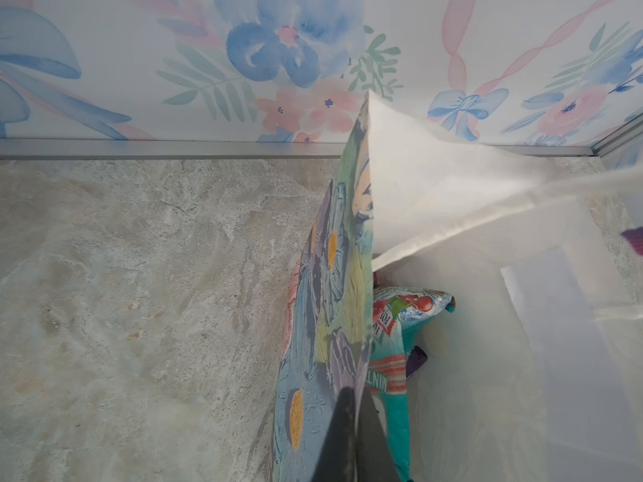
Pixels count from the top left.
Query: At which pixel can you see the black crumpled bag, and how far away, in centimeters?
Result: Not visible
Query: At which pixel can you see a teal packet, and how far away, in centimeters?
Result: (392,333), 19.4 centimetres
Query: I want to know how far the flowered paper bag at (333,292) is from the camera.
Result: About 11.3 centimetres
